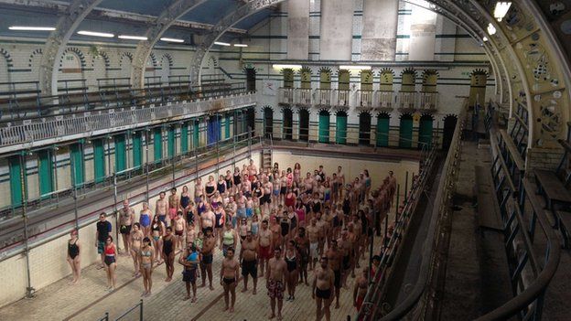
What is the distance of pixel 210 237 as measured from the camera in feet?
42.8

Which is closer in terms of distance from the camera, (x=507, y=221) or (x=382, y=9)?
(x=507, y=221)

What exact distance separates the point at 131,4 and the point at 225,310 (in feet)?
50.8

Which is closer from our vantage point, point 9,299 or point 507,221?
point 507,221

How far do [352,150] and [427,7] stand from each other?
28.8 ft

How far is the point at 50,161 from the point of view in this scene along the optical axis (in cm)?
1786

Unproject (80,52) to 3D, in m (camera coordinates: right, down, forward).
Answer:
(-9.17, -4.84, 22.12)

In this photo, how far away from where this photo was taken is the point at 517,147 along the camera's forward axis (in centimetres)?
1034

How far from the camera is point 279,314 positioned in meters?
11.8

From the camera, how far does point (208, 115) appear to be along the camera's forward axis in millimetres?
27156

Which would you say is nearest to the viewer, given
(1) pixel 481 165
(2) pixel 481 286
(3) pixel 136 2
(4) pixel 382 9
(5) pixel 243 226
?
(2) pixel 481 286

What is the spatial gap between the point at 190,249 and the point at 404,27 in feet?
70.8

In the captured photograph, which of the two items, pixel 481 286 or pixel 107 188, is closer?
pixel 481 286

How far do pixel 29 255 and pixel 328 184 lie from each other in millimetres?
11769

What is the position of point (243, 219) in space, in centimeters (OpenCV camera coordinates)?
(-133, 189, 1570)

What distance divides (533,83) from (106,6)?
60.6 feet

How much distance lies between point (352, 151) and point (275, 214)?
12484 millimetres

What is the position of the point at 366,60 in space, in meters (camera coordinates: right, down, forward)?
(4.97, -6.12, 30.27)

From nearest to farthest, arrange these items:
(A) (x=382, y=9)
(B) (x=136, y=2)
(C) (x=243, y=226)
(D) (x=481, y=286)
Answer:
(D) (x=481, y=286) → (C) (x=243, y=226) → (B) (x=136, y=2) → (A) (x=382, y=9)

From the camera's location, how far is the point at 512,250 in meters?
5.62

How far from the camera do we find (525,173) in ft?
26.6

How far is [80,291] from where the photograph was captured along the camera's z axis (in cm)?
1355

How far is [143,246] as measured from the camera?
12.7 m
